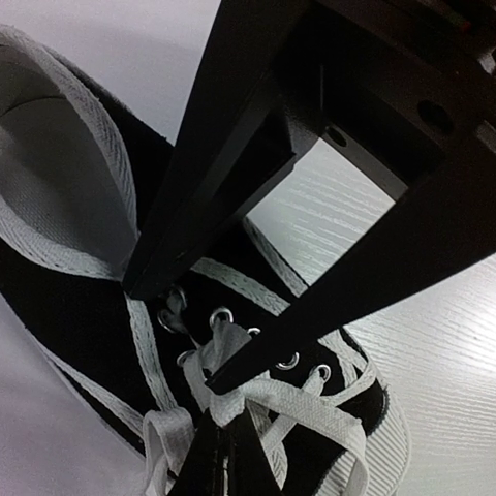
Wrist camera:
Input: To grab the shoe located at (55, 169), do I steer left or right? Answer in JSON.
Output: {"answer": "left"}
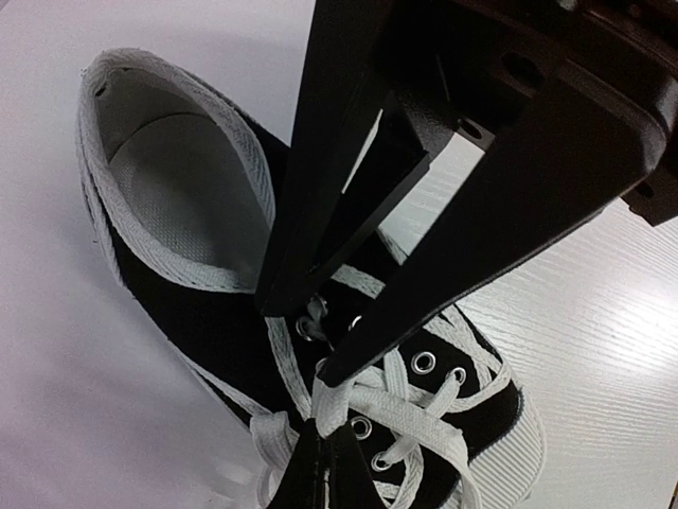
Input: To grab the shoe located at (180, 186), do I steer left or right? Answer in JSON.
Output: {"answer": "left"}
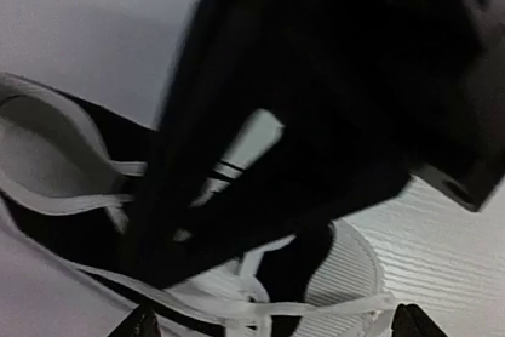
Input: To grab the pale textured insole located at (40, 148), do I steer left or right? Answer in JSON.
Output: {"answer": "left"}
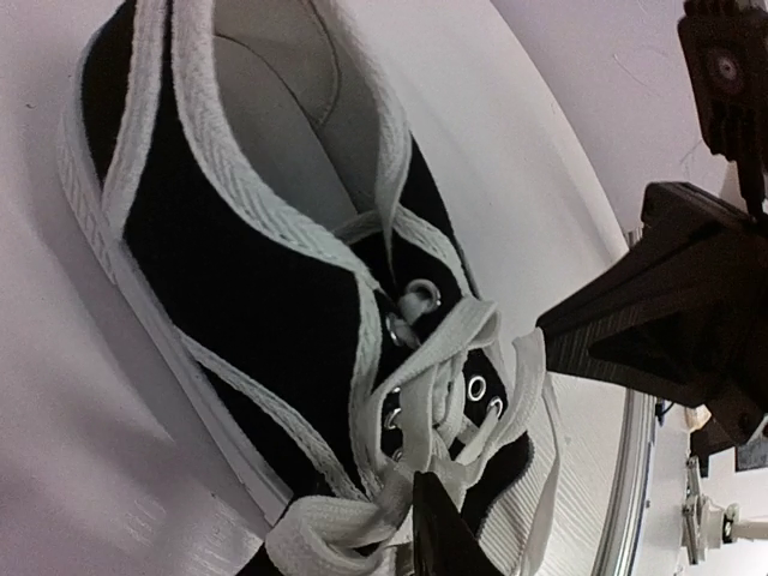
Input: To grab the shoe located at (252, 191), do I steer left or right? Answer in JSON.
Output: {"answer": "left"}
